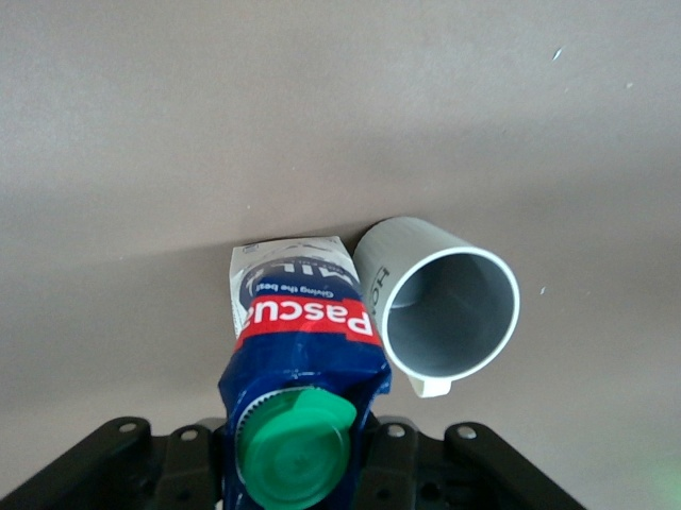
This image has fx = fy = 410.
Is the milk at (301,372) farther from the camera than the surface at (630,358), or is it the other way around?
the surface at (630,358)
Is the surface at (495,180) farther from the camera than the surface at (243,394), or is it the other way around?
the surface at (495,180)
Is the surface at (381,28) farther from the camera than the surface at (254,482), or is it the other way around?
the surface at (381,28)
Is the surface at (195,66) in excess of 17 cm from the lens? Reply YES or NO.
YES
Judging from the image, how far is the milk at (301,372) from the surface at (495,180) in centimetres?
25.4 cm
If I drew a straight line from the surface at (630,358) to the surface at (243,394), how long would it be in centimetres?
42.5 cm
Give the depth of the surface at (215,193) relative to the camera. In centimetres, please.
27.9 cm
